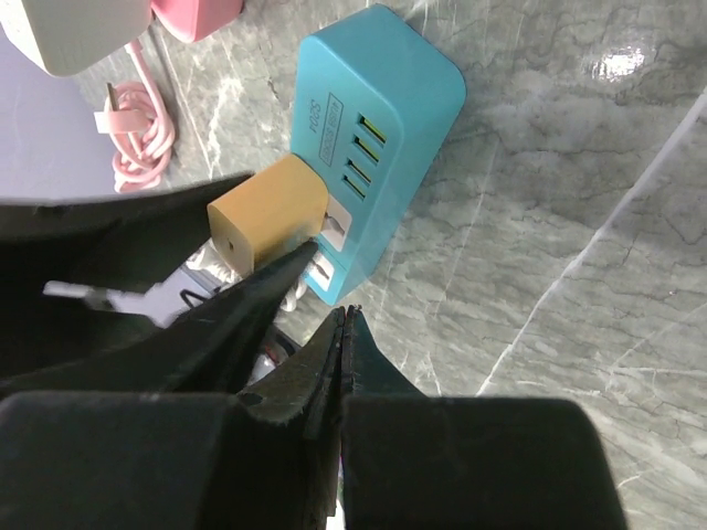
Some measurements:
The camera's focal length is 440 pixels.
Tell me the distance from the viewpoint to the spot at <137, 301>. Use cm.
78.4 cm
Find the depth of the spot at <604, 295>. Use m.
0.149 m
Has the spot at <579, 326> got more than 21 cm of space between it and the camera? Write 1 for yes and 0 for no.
0
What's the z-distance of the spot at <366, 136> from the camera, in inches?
5.6 in
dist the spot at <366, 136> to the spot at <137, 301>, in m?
0.770 m
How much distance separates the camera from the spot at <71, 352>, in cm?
13.8 cm
